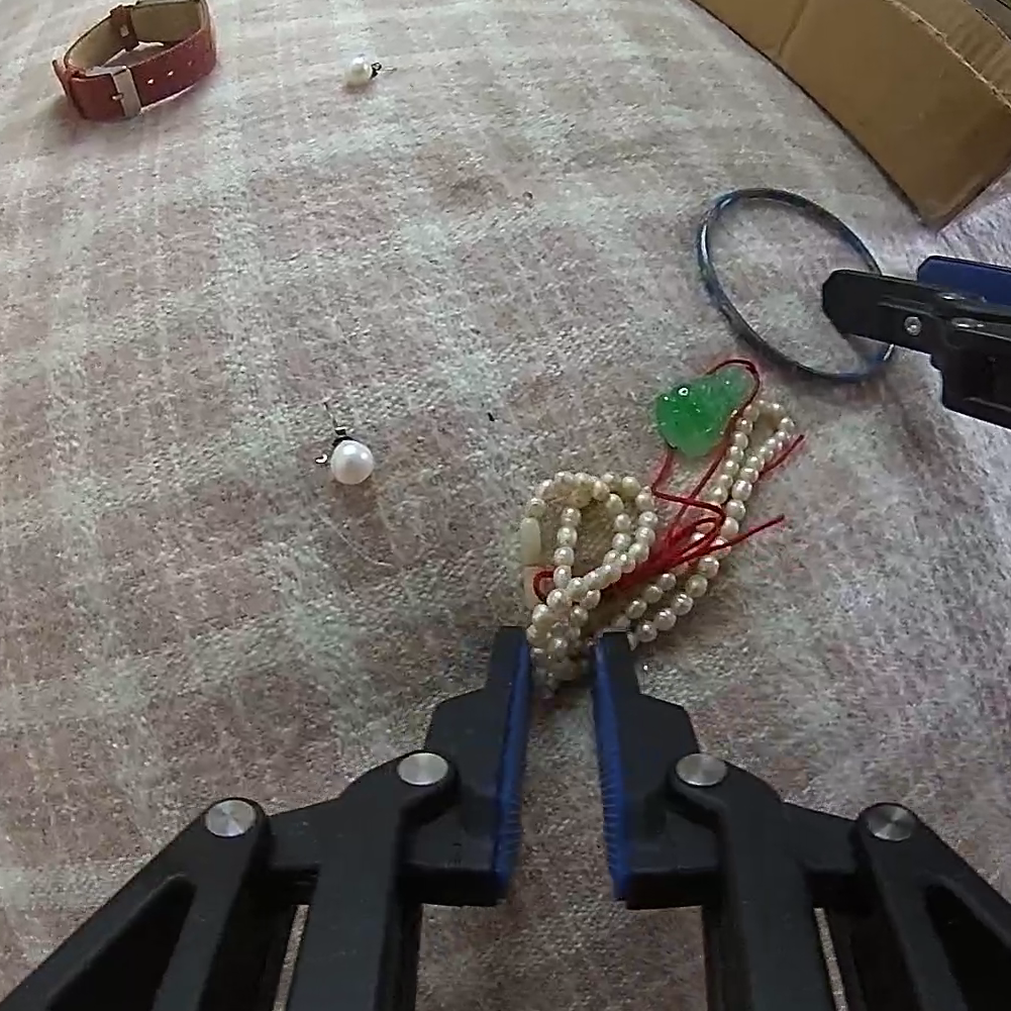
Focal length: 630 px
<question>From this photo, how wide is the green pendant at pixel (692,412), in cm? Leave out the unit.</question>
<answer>1.6</answer>
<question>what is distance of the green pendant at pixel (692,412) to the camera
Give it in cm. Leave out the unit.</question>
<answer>14.3</answer>
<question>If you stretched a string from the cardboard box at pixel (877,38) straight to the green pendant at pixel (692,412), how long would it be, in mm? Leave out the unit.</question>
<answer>176</answer>
